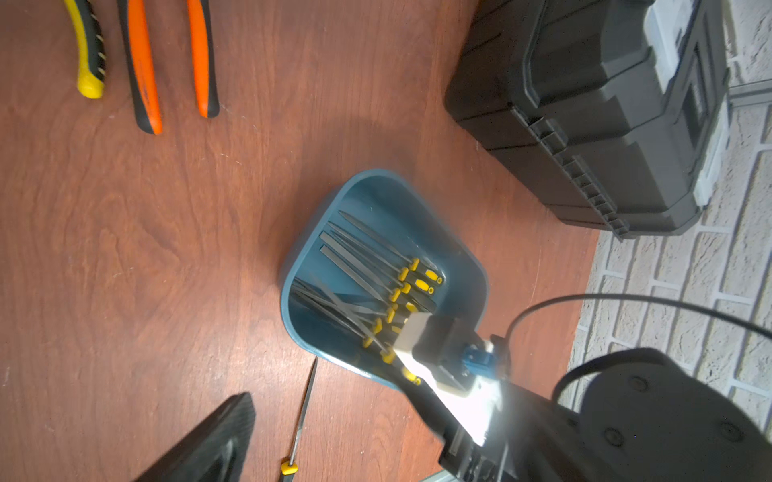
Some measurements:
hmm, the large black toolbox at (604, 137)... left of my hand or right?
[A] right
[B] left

A

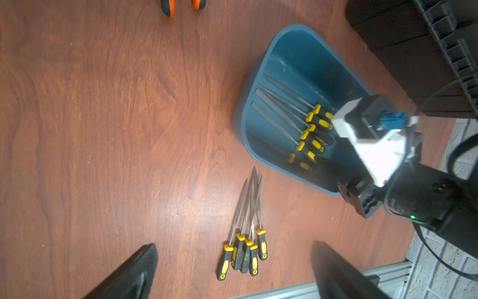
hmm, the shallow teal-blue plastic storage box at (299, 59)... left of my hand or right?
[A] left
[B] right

B

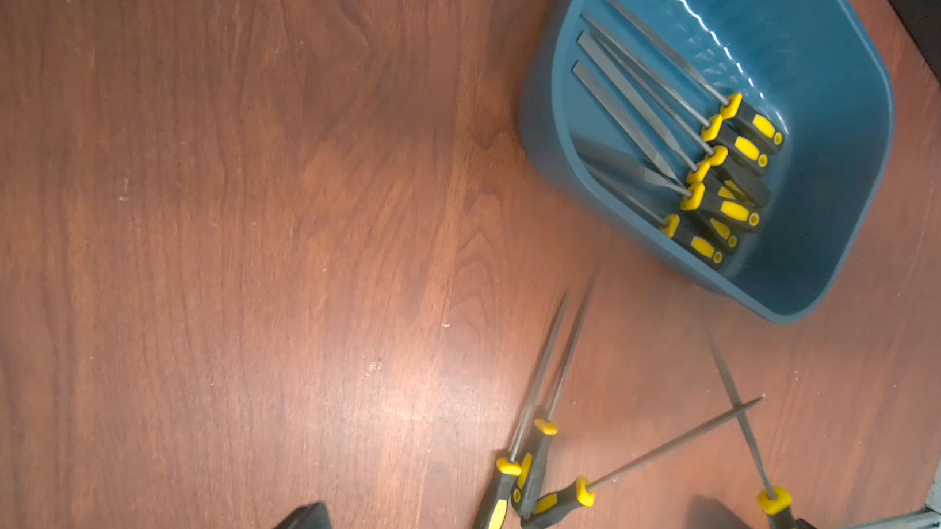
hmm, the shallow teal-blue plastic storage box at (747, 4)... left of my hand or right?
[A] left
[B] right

B

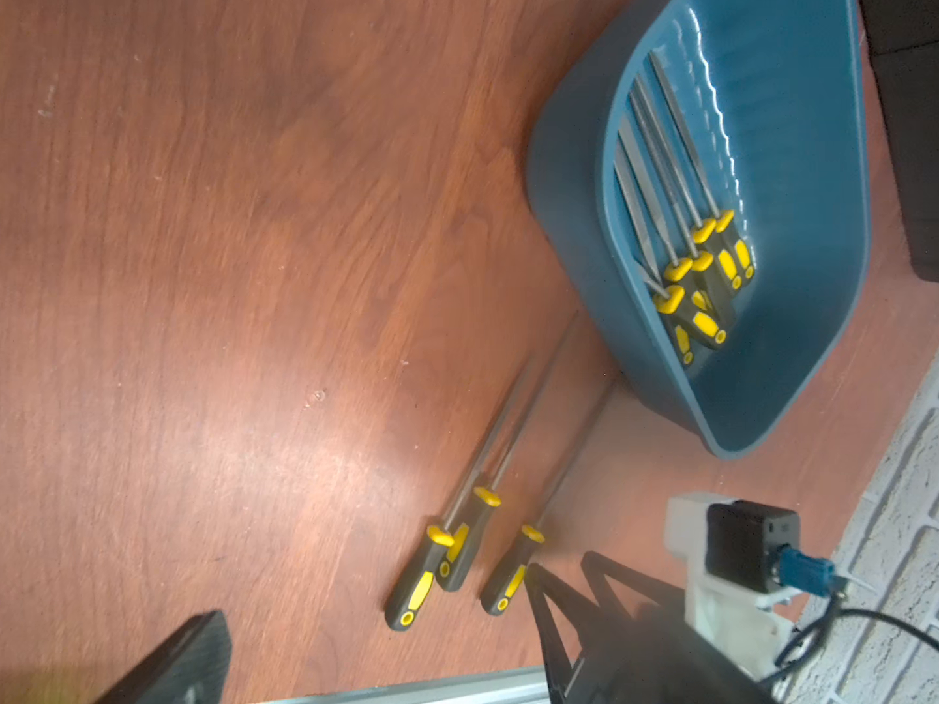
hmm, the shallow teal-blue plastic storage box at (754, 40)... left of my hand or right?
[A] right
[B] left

A

